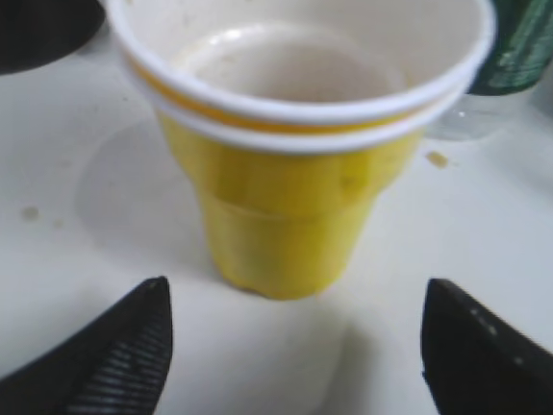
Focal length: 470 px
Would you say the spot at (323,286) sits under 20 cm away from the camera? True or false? true
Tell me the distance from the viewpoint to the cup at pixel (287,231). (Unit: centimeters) approx. 10.5 cm
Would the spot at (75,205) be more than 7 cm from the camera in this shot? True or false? true
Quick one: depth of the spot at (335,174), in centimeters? approx. 8.5 cm
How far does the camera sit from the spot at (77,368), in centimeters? approx. 8.0 cm
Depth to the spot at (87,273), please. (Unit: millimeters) approx. 144 mm
